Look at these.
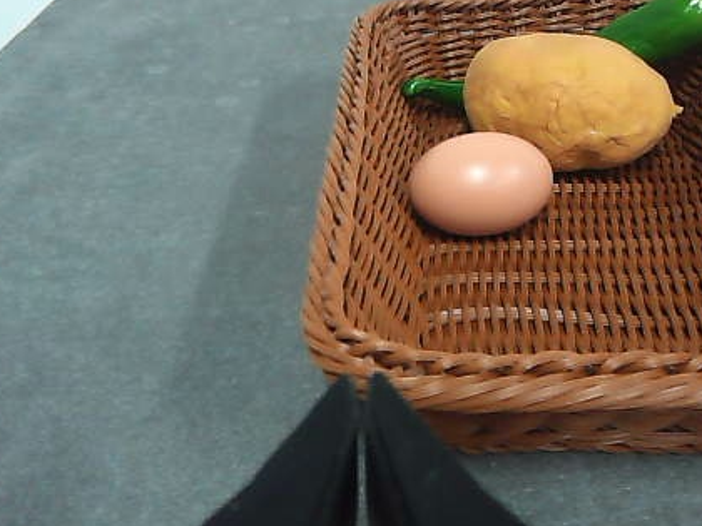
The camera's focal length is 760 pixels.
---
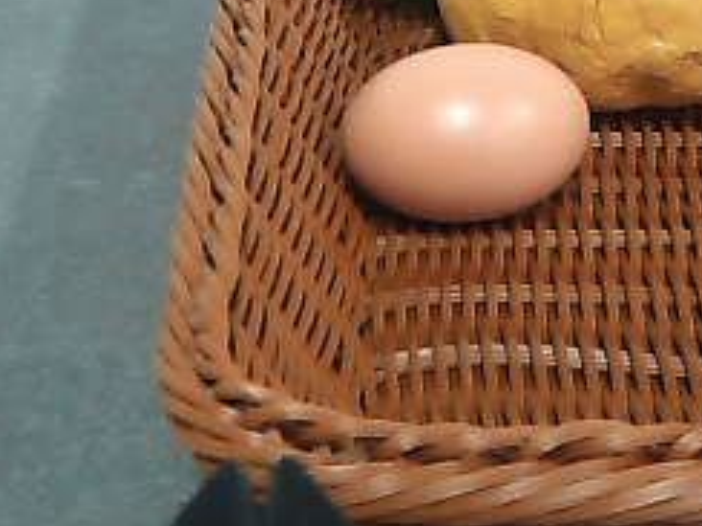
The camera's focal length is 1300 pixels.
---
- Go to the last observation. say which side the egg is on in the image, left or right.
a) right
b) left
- a
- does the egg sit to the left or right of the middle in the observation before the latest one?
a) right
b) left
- a
